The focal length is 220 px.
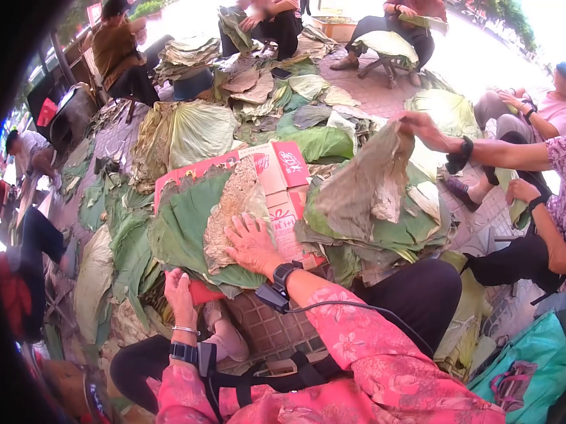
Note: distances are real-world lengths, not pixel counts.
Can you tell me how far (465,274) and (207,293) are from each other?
716 millimetres

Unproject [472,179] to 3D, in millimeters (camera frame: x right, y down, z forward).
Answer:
(962, -186, 798)

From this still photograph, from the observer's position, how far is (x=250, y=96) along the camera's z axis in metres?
1.011

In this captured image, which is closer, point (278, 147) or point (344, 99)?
point (278, 147)

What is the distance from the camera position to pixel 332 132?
0.723m

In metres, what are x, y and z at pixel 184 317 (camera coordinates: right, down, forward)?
(-0.202, 0.198, 0.357)

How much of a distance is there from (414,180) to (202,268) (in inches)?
24.66

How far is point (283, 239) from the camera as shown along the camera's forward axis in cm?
51.9

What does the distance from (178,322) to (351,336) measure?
1.043 ft

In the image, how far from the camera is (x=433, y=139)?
1.144 ft

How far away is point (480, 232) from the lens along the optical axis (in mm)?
691

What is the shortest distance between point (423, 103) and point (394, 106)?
7.21 inches

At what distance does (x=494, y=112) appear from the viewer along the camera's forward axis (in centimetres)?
68.0

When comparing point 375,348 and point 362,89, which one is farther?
point 362,89

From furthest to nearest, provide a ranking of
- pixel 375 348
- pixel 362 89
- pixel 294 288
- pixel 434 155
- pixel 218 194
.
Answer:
pixel 362 89, pixel 434 155, pixel 218 194, pixel 294 288, pixel 375 348

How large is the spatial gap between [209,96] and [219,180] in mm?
910

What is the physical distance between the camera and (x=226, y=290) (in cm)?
43.7

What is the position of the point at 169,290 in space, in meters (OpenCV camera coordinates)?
(-0.245, 0.157, 0.390)

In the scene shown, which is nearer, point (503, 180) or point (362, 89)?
point (503, 180)

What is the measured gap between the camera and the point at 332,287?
1.105 ft

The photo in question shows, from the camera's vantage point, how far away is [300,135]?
0.776 m

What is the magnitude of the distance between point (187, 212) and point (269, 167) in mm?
256

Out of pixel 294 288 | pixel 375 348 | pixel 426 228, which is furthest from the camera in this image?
pixel 426 228
